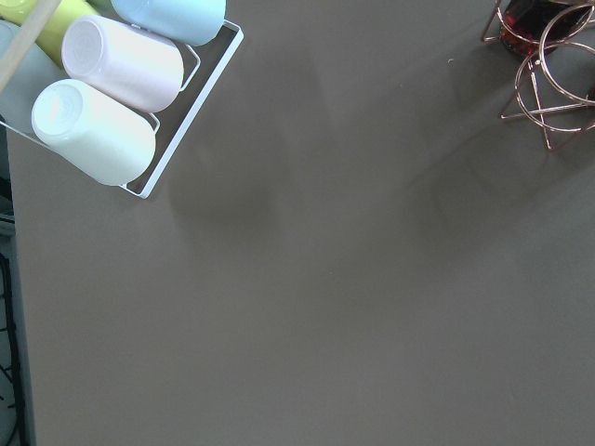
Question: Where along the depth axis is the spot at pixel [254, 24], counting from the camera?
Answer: 511 millimeters

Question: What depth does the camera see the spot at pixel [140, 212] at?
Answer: 491 millimeters

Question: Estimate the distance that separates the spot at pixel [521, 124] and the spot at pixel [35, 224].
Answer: 552 millimeters

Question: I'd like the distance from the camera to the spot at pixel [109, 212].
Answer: 497 millimeters

